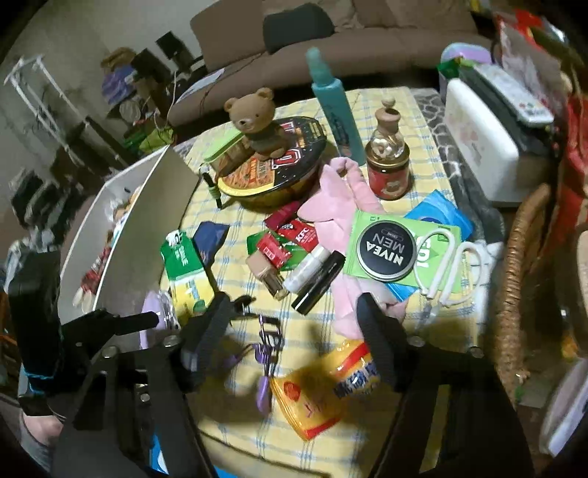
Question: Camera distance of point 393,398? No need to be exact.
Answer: About 15 cm from the camera.

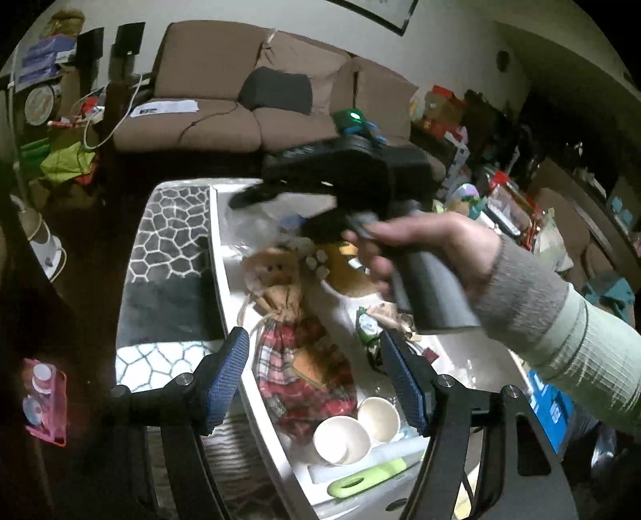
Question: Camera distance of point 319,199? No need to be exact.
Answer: About 35 cm from the camera.

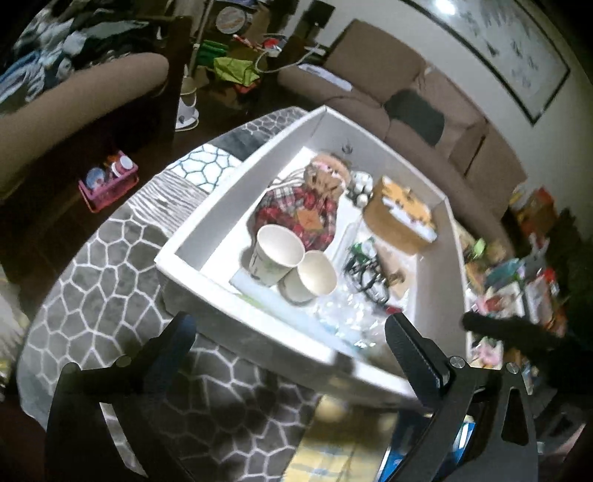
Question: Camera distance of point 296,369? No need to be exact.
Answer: About 16 cm from the camera.

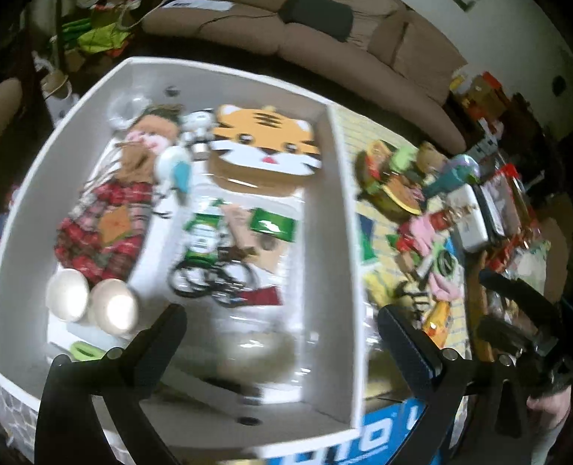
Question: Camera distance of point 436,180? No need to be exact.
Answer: About 40 cm from the camera.

